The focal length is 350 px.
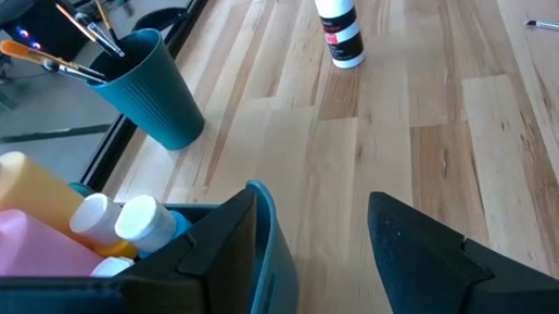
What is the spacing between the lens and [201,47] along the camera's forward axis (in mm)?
511

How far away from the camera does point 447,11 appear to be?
14.25 inches

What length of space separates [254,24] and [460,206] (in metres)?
0.376

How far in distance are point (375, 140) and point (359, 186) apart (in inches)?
1.81

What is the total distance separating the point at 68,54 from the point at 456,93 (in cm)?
353.9

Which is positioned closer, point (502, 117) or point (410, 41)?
point (502, 117)

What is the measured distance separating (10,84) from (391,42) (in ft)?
12.852

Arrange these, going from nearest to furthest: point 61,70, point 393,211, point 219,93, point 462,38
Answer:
point 393,211 → point 61,70 → point 462,38 → point 219,93

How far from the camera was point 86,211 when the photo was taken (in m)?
0.210

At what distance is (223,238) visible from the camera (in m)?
0.073

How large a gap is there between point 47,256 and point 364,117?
0.252 metres

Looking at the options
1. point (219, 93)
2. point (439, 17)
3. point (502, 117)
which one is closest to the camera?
point (502, 117)

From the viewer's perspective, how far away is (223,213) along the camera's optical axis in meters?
0.087

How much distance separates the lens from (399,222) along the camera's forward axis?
8.2 cm

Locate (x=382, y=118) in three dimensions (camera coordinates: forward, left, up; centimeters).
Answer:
(30.6, -9.0, 3.3)

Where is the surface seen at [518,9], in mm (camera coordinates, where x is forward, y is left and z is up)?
(327, -227, 140)

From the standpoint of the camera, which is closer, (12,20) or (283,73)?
(283,73)

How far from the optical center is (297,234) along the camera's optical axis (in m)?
0.267

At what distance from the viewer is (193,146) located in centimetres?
37.7

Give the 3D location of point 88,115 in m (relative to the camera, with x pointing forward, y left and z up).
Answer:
(2.331, 1.270, 0.275)

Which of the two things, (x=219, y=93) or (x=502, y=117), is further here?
(x=219, y=93)

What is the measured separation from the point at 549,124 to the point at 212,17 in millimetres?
480

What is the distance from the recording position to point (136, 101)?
318 mm
